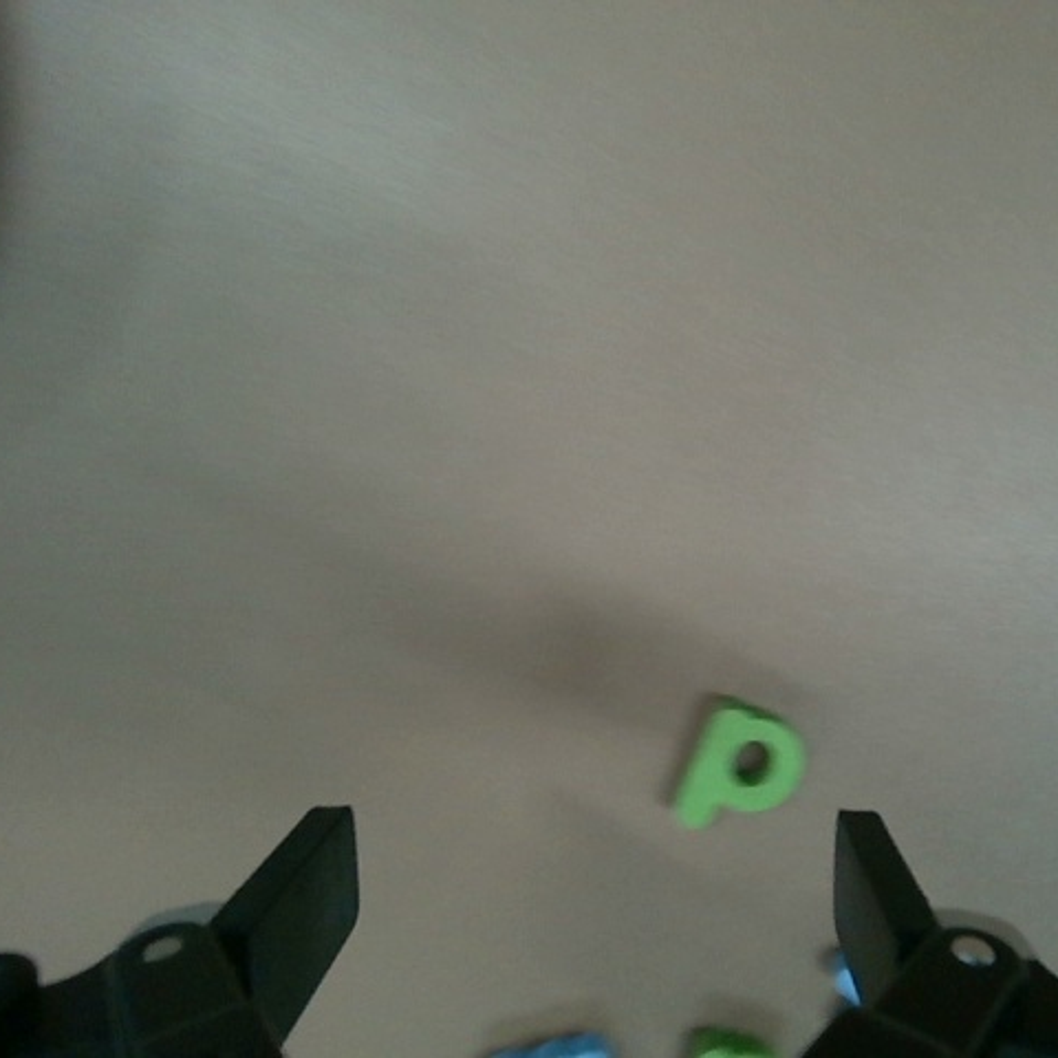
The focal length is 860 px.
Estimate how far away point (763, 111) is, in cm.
19.0
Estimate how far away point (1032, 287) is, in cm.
19.5
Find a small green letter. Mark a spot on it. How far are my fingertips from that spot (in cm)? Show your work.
Where the fingertips would meet: pixel (594, 861), depth ≈ 16.4 cm
Small green letter: pixel (717, 781), depth ≈ 20.6 cm
Ahead = object depth − fingertip depth = 20.6 − 16.4 = 4.2 cm
Right of the fingertips ≈ 2.7 cm
Down from the fingertips ≈ -0.4 cm
Total distance = √(ahead² + right² + down²) = √(4.2² + 2.7² + (-0.4)²) = 5.0 cm
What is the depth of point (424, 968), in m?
0.222
